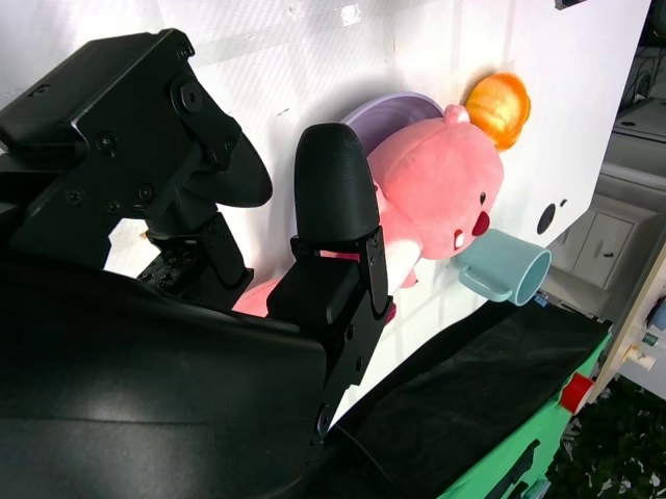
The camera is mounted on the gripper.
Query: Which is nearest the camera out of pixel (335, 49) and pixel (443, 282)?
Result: Pixel (335, 49)
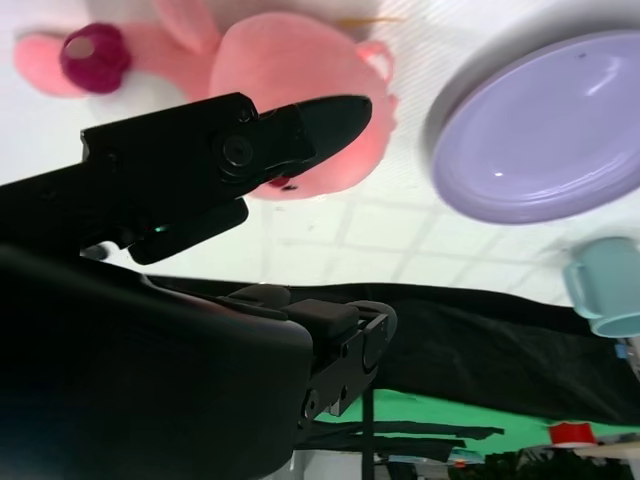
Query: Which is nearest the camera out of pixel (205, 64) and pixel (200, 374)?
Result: Pixel (200, 374)
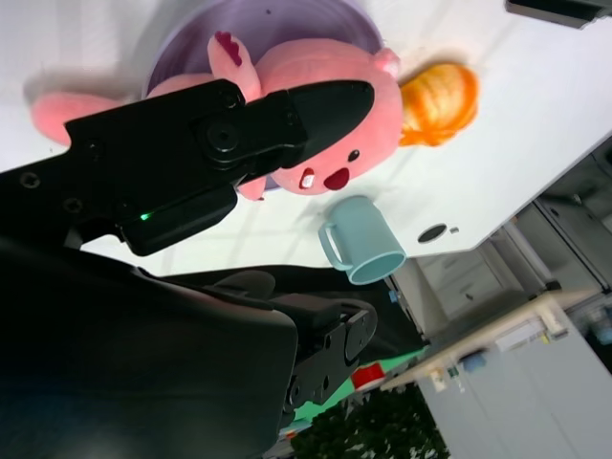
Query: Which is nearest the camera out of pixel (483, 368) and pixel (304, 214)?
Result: Pixel (304, 214)
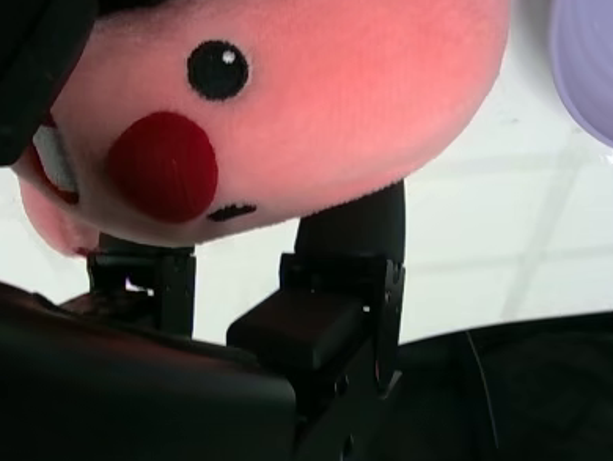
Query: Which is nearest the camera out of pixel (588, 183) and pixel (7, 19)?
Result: Pixel (7, 19)
